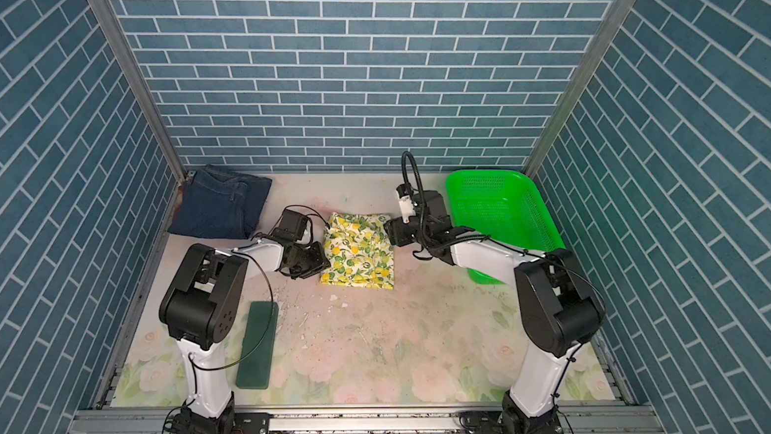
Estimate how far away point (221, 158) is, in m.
1.240
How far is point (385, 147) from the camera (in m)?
1.202
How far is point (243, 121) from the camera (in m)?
1.123
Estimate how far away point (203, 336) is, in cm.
51.3
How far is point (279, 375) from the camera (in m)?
0.830
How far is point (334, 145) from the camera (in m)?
1.188
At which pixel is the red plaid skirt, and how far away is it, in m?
(181, 189), 1.123 m
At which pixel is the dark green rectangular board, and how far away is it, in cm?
(255, 370), 81.1 cm
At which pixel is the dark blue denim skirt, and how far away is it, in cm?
(217, 201), 107.6 cm
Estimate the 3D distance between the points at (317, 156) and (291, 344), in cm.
61.0
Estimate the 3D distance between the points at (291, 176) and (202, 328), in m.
0.784
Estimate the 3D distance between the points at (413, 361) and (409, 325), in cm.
8.6
